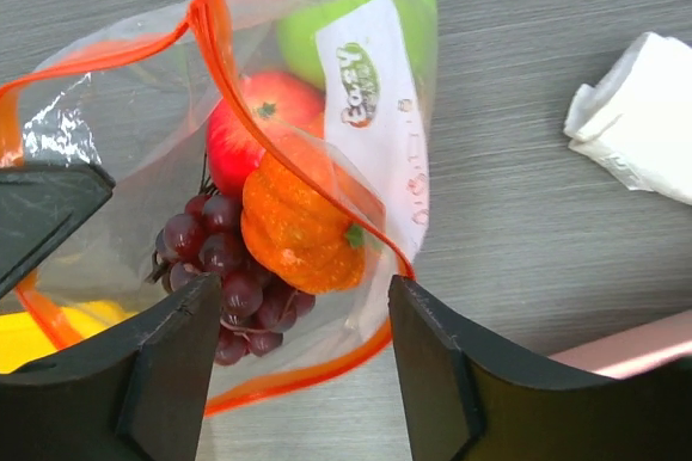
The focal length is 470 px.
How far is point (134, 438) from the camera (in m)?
0.079
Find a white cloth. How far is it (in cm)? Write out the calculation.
Position in the image: (629, 124)
Endpoints: (628, 49), (628, 188)
Size in the image = 188 - 49 = 139 px
Physical size ≈ 9.1 cm
Distance from the camera = focal length · physical size / size in the image = 470 · 9.1 / 139 = 30.8 cm
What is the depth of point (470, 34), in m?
0.355
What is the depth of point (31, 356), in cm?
39.2
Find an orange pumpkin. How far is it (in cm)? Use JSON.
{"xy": [307, 241], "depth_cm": 19.1}
